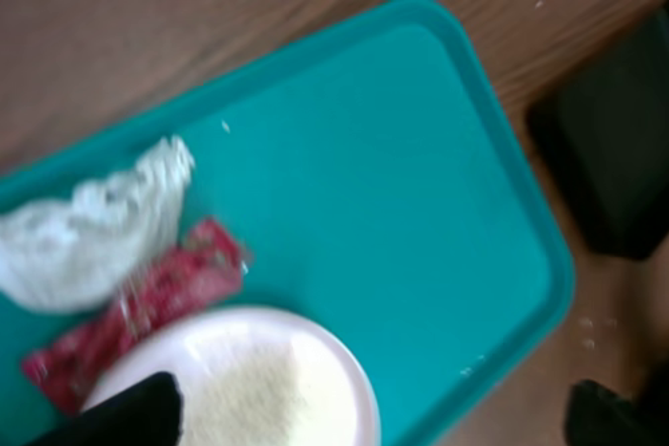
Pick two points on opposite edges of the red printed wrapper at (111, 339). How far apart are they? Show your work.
Actual size ≈ 13.4 cm
Edge pixels: (44, 392), (236, 243)
Apparent size = √((236 − 44)² + (392 − 243)²) = 243 px
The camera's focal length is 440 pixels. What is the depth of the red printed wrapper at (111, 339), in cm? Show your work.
Depth = focal length × actual size ÷ apparent size = 440 × 13.4 ÷ 243 = 24.3 cm
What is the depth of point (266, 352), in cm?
28.5
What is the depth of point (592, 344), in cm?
43.6
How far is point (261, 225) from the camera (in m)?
0.295
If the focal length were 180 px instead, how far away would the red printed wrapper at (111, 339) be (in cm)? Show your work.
Depth = focal length × actual size ÷ apparent size = 180 × 13.4 ÷ 243 = 9.9 cm
